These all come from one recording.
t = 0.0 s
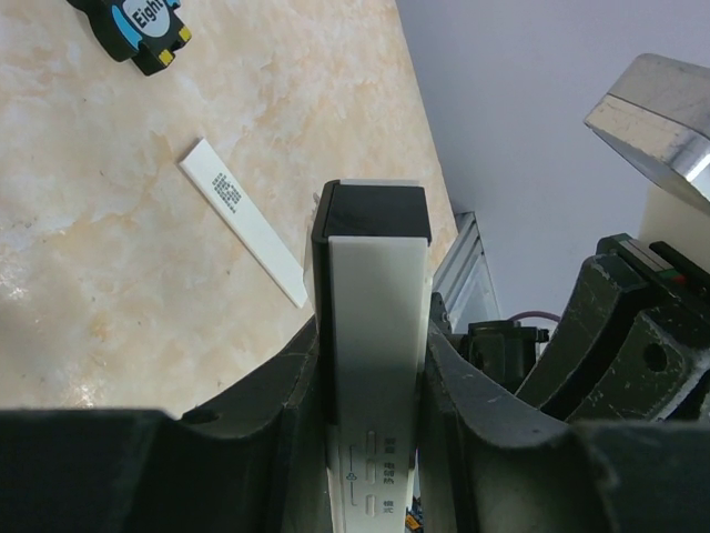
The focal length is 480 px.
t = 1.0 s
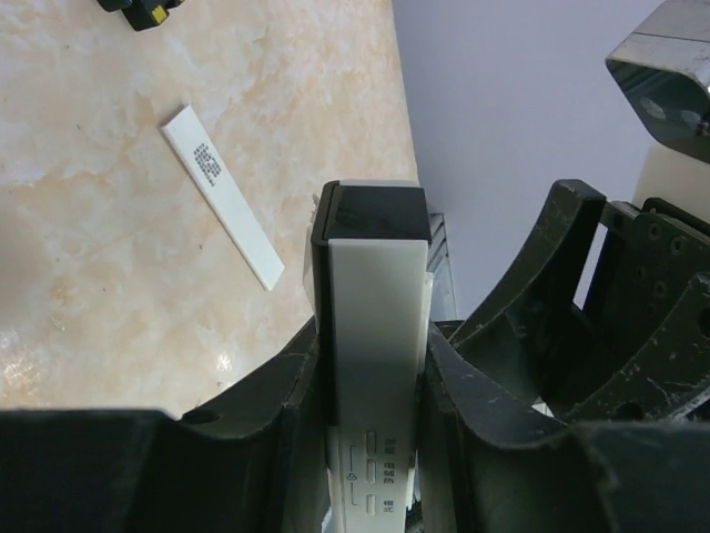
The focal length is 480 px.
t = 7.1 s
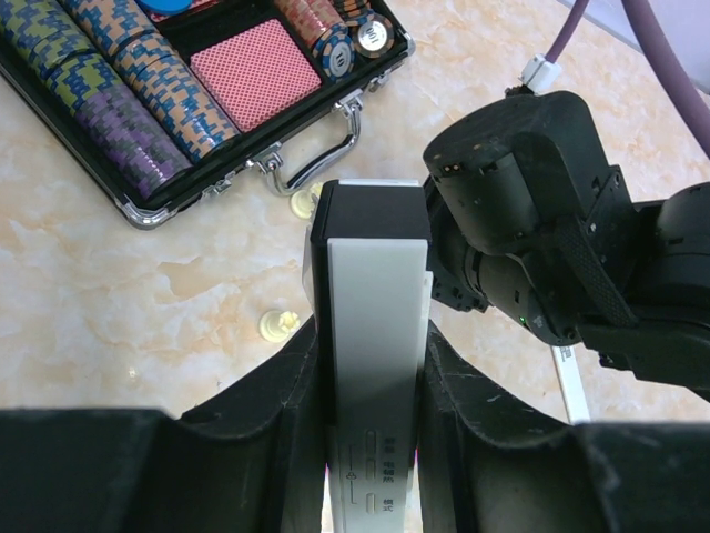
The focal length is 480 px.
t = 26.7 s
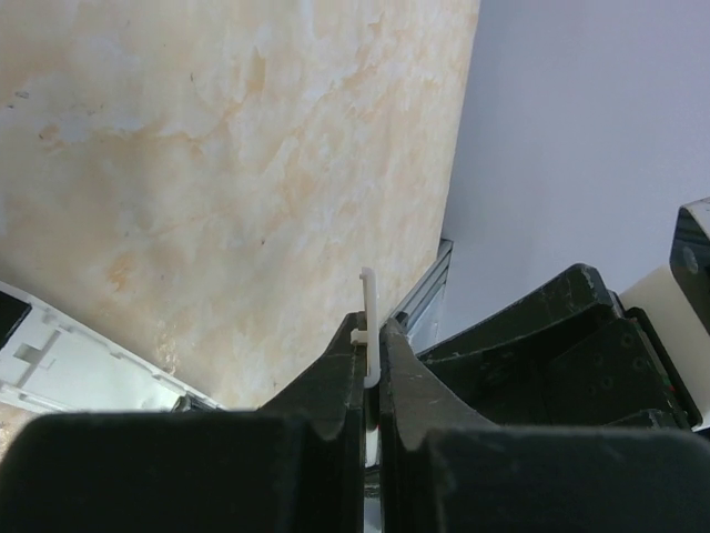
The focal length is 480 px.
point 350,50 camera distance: 30.8 cm
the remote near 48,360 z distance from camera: 14.7 cm
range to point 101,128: 16.8 cm
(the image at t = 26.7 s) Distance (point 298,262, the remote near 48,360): 19.0 cm
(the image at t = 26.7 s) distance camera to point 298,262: 32.6 cm
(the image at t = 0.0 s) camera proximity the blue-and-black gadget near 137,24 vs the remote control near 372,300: the remote control
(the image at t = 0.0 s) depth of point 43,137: 24.3 cm
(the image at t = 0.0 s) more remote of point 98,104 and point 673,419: point 98,104
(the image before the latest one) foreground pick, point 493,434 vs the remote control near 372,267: point 493,434
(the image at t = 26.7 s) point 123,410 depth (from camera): 18.2 cm
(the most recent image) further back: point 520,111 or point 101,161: point 520,111
